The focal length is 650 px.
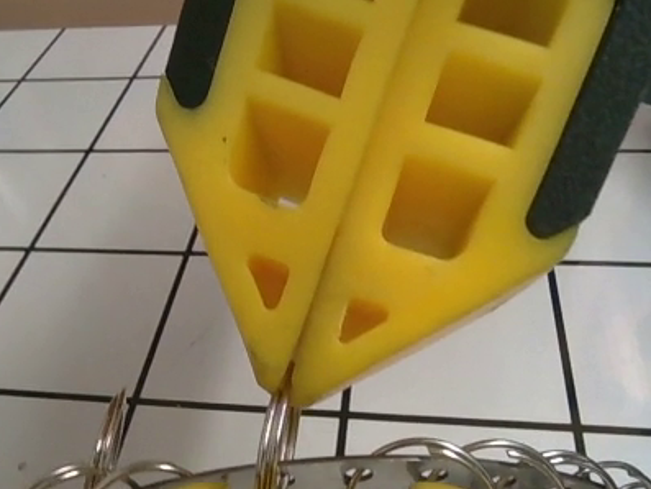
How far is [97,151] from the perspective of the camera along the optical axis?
45.6cm

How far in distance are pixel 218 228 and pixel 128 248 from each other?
12.63 inches

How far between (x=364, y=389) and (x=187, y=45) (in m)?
0.242

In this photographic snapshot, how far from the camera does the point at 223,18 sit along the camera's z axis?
7.5cm

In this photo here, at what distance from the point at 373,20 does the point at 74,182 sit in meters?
0.400

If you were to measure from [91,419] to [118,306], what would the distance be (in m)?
0.070

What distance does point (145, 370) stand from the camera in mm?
314

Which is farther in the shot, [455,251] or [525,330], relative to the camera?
[525,330]

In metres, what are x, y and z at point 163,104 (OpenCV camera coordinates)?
(-0.019, -0.016, 0.076)

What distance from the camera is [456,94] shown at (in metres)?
0.076

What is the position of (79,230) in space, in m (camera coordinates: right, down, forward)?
(-0.151, -0.008, 0.395)

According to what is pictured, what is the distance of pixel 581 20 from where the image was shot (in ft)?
0.227

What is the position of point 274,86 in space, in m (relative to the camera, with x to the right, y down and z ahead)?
(-0.006, -0.018, 0.074)

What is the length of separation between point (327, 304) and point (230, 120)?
2.4cm

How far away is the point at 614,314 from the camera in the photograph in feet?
1.042

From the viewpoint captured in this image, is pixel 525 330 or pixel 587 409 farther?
pixel 525 330

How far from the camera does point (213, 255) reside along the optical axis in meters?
0.077

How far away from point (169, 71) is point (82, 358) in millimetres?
279

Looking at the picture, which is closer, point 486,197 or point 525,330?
point 486,197

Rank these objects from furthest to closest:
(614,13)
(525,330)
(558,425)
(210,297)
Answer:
(210,297) → (525,330) → (558,425) → (614,13)

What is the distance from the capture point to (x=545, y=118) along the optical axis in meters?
0.071

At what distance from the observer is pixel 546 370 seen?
0.297 m

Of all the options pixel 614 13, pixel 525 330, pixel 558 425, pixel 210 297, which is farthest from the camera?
pixel 210 297
